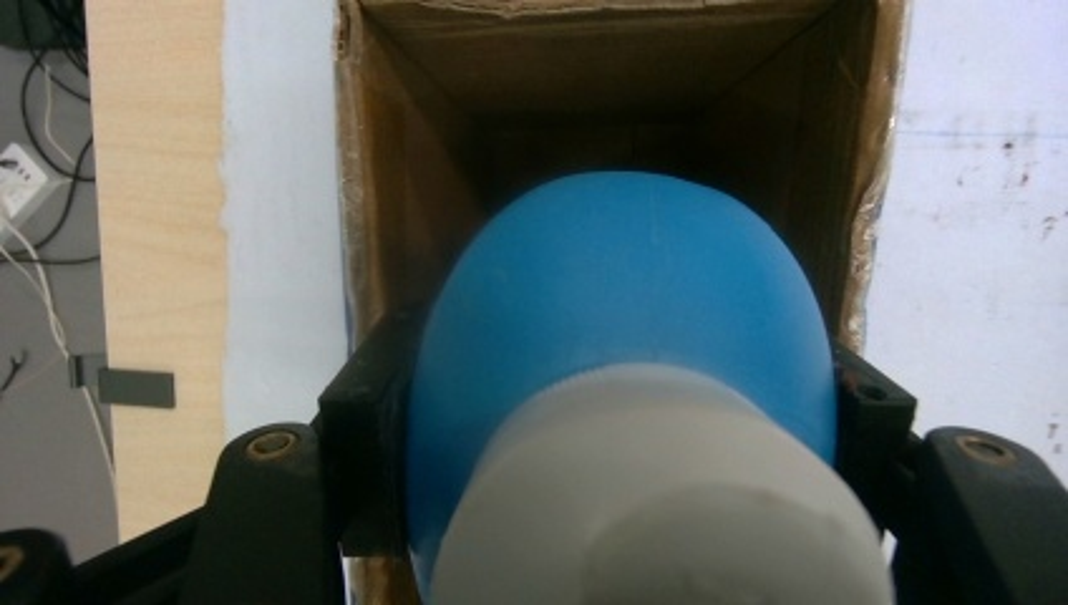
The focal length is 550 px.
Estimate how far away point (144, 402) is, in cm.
31.2
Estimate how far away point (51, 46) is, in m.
0.92
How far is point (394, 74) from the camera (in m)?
0.12
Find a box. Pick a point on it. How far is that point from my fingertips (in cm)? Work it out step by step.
Where the fingertips would meet: pixel (581, 339), depth ≈ 11.4 cm
Box: pixel (724, 94), depth ≈ 18.4 cm
Forward = object depth - fingertip depth = 18.4 - 11.4 = 7.0 cm
Right of the fingertips ≈ 5.4 cm
Down from the fingertips ≈ -7.8 cm
Total distance = √(forward² + right² + down²) = √(7.0² + 5.4² + (-7.8)²) = 11.8 cm
